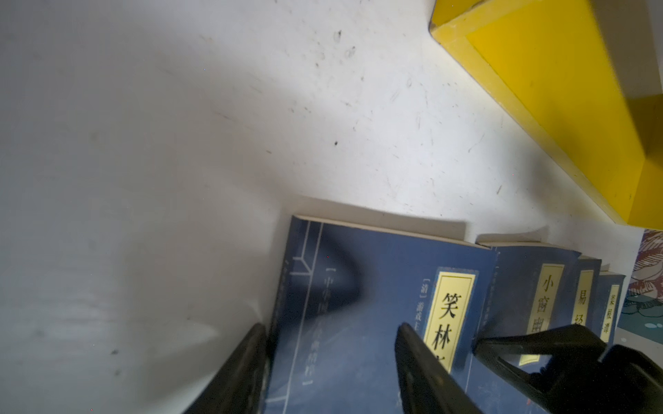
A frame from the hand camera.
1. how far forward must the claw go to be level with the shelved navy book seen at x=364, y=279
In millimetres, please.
18 millimetres.
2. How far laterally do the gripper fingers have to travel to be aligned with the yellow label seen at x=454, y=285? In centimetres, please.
Should be 7.5 centimetres to the right.
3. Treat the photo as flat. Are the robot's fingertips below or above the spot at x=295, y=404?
The robot's fingertips appear above the spot at x=295, y=404 in the photo.
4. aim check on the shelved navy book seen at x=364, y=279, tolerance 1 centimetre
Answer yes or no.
No.
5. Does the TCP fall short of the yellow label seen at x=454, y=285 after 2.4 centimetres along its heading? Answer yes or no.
Yes.
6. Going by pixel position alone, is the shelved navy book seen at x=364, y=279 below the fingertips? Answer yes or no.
No.
